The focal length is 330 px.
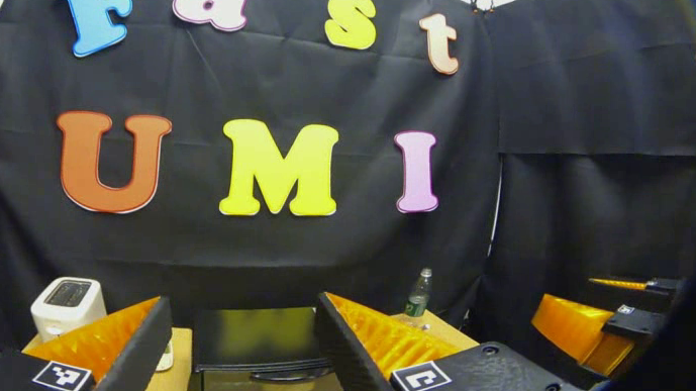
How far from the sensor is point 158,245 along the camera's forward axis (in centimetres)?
69.9

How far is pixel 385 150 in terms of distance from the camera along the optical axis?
97.3 centimetres

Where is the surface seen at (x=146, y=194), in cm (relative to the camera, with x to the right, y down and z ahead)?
(-47.5, 0.5, 68.0)

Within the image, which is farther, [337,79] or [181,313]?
[337,79]

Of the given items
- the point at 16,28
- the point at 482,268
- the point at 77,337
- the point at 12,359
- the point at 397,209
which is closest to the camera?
the point at 12,359

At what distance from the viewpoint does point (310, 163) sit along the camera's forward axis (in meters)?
0.875

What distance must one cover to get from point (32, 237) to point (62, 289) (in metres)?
0.212

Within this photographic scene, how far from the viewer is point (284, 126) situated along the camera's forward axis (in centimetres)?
82.7

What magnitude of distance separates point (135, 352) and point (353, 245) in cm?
86.9

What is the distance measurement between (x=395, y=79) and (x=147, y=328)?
3.300 ft

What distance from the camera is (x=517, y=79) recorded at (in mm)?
1049

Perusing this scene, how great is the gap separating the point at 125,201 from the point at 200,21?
0.561 m

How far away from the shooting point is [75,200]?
58.0 cm

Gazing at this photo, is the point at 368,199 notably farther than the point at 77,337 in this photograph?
Yes

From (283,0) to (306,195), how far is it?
24.87 inches

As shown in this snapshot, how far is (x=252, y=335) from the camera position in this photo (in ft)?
1.546

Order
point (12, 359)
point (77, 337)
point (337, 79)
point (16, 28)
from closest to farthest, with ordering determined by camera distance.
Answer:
point (12, 359)
point (77, 337)
point (16, 28)
point (337, 79)

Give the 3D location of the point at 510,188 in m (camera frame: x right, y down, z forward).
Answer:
(0.620, -0.016, 1.126)

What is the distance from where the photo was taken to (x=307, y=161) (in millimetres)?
870

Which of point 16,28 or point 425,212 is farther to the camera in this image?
point 425,212

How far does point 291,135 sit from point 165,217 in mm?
404

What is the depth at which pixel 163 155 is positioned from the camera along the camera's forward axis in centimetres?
68.7

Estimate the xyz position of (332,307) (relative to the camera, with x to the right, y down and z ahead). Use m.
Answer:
(-0.004, 0.055, 0.136)
